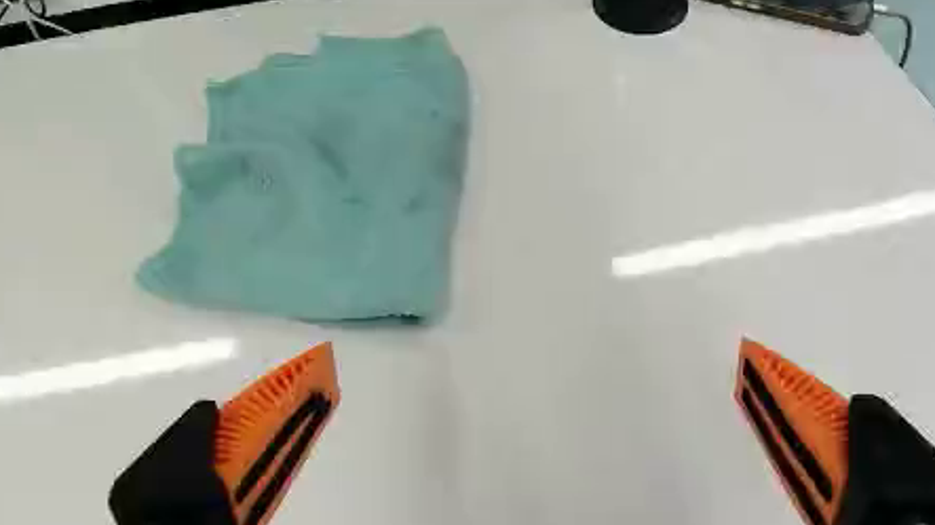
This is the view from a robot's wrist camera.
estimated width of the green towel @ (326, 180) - 19.5 cm
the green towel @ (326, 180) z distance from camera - 35.3 cm
